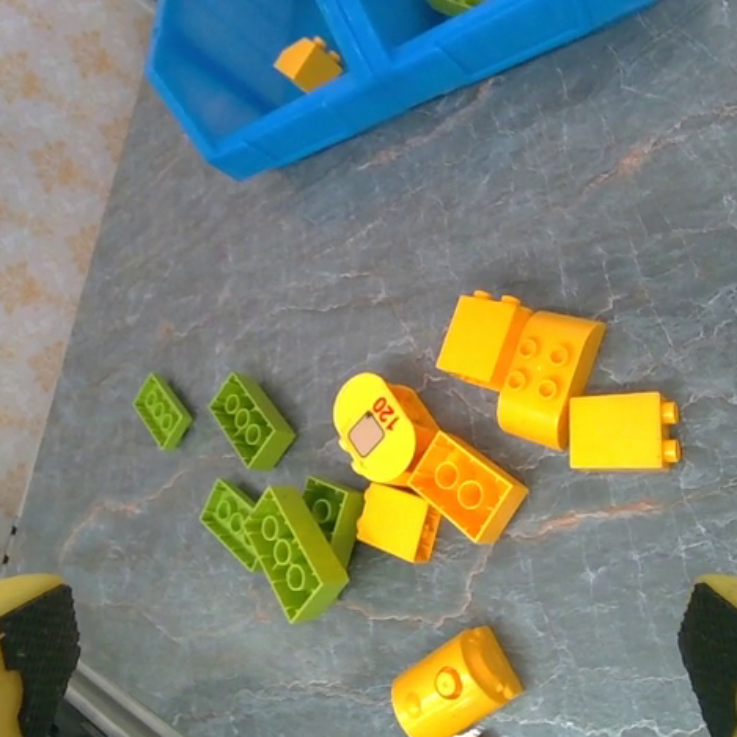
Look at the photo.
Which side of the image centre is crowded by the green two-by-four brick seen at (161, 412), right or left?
Left
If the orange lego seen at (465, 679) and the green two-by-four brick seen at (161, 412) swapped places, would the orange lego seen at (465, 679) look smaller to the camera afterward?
Yes
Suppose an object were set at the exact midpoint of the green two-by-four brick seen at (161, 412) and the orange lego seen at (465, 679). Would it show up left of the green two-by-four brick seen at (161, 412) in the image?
No
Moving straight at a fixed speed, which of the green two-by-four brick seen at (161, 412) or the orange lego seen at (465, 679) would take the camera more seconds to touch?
The green two-by-four brick
